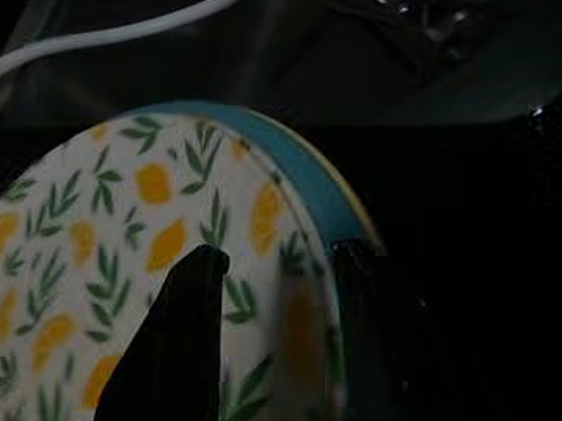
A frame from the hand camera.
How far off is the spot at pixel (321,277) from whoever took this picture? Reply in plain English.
12.9 cm from the camera.
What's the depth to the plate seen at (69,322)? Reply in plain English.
Roughly 19.5 cm from the viewpoint.
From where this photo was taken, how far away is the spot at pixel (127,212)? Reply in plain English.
18.9 cm from the camera.
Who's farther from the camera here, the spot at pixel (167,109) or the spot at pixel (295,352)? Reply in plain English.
The spot at pixel (167,109) is deeper.
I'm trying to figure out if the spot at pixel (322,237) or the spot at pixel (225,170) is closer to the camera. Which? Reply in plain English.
The spot at pixel (322,237) is in front.
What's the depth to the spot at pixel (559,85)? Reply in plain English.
Maybe 16.7 cm.
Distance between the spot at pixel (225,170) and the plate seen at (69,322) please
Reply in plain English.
That's roughly 7.4 cm.
